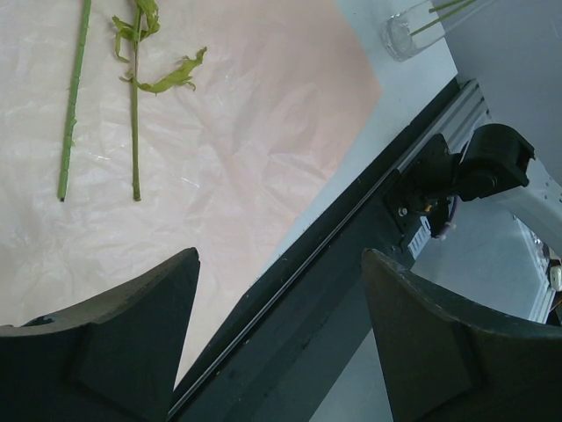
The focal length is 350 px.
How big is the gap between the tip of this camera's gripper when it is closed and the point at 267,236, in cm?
22.5

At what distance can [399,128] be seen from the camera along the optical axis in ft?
1.75

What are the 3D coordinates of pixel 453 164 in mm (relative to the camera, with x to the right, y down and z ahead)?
(238, -72, 478)

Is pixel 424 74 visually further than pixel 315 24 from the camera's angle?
Yes

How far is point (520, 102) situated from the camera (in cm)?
67.0

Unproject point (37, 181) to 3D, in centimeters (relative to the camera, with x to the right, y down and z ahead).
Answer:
(-18.5, -2.6, 25.6)

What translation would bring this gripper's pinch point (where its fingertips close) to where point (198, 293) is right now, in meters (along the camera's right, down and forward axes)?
(-0.078, 0.055, 0.175)

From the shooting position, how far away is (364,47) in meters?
0.49

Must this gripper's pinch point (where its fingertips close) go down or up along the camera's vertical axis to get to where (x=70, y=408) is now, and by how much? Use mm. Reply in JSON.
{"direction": "down", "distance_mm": 20}

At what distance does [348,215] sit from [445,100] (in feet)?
1.13

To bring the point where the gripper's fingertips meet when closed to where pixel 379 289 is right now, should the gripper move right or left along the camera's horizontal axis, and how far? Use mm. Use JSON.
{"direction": "right", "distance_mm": 37}

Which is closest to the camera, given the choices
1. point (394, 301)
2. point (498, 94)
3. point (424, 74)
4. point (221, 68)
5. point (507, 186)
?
point (394, 301)

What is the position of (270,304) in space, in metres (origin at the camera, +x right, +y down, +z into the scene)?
(-0.015, 0.097, 0.381)

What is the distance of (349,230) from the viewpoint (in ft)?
1.48

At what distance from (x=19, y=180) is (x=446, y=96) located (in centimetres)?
65.5

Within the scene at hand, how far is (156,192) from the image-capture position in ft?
1.01

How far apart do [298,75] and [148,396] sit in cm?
38.9

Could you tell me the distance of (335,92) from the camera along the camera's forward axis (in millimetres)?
449

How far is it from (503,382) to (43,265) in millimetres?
294

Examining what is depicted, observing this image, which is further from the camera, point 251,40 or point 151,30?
point 251,40

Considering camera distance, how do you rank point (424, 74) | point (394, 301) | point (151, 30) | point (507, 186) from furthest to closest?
point (424, 74) > point (507, 186) > point (151, 30) > point (394, 301)

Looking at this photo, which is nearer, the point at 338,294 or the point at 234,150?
the point at 234,150

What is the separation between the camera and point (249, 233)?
1.187 ft

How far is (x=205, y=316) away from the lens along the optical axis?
1.072 ft

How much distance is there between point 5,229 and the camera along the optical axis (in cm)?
24.4

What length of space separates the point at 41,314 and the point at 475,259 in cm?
66.7

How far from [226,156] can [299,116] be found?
0.370 ft
